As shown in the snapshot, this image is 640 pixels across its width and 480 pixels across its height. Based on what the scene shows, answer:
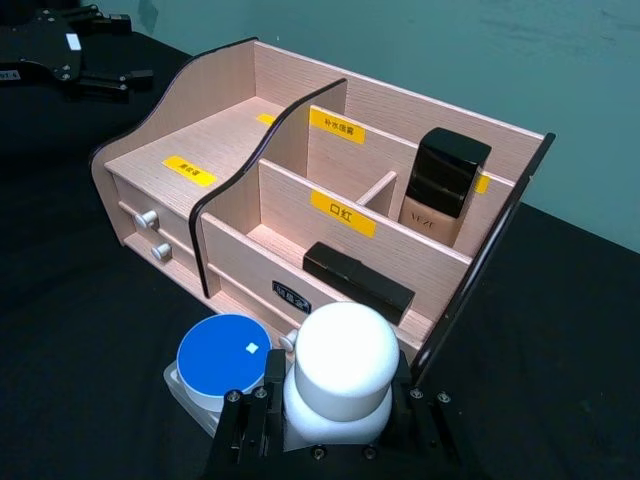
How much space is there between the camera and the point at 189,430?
243 mm

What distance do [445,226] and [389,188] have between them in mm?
56

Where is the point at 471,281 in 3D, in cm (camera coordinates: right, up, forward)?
(8.1, -2.2, 20.8)

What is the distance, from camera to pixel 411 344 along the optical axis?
19.5 centimetres

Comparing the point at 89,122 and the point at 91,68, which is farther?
the point at 91,68

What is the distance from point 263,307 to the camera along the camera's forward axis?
277 mm

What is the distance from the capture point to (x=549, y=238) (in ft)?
1.299

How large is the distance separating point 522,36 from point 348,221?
0.917ft

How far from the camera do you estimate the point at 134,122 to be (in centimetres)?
52.1

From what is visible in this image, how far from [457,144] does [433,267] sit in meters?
0.073

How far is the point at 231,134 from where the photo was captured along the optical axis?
34.7cm

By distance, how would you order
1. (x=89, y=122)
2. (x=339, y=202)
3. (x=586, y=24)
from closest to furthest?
1. (x=339, y=202)
2. (x=586, y=24)
3. (x=89, y=122)

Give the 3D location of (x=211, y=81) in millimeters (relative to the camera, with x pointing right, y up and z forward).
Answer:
(-95, 143, 352)

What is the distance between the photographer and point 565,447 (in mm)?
250

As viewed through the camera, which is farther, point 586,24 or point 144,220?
point 586,24

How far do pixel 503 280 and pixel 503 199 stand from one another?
0.130 meters

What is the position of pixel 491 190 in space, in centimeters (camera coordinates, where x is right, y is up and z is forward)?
(11.1, 3.2, 24.9)

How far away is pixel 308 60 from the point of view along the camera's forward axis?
34.5 cm

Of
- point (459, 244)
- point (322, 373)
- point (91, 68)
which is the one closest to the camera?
point (322, 373)

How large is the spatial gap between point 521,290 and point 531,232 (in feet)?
0.287

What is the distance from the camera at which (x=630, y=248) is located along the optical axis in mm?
406

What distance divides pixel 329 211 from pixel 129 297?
0.584 feet

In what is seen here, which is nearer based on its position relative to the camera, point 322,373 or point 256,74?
point 322,373
